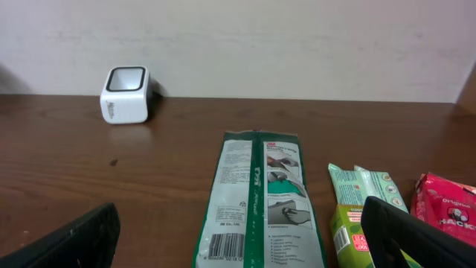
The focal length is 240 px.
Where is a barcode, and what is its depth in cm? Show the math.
Position in the image: (227, 244)
Edges: (210, 245), (243, 245)
Span in pixels = 243 − 210 = 33 px
Real span ≈ 3.5 cm
Depth = focal length × real span ÷ span in pixels = 240 × 3.5 ÷ 33 = 25.5 cm
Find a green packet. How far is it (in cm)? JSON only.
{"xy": [359, 183], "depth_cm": 32.0}
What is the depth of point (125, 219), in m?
0.30
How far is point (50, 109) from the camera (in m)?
0.55
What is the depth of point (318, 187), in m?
0.35
